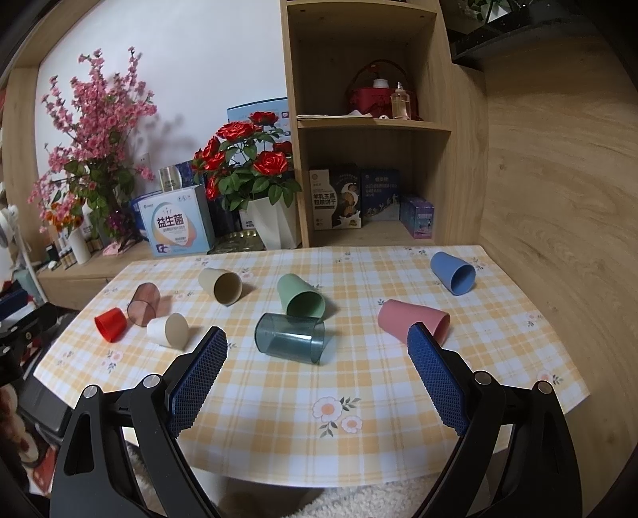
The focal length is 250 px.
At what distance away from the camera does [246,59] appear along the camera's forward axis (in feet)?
2.34

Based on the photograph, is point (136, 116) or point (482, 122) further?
point (136, 116)

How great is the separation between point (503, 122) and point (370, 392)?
0.69 meters

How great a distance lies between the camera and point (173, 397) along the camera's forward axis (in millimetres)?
65

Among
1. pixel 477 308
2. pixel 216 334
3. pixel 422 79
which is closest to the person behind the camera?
pixel 216 334

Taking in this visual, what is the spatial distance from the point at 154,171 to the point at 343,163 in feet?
2.95

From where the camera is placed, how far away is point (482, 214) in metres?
0.61

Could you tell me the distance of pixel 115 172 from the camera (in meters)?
0.83

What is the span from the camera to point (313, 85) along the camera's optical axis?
743mm

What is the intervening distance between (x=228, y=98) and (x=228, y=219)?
1.705 feet

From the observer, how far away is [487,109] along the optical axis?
46.2cm

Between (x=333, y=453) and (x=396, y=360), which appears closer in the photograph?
(x=333, y=453)

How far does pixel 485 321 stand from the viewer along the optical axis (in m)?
0.38

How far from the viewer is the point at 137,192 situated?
101.3 cm

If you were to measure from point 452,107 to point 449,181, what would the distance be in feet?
0.71

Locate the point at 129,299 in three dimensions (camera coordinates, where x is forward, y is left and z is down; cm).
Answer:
(53.9, 51.5, 9.7)

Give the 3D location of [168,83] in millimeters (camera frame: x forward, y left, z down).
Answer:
(746, 674, -834)

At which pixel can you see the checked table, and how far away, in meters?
[319,379], 0.332 meters

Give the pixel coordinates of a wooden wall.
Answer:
[558,199]
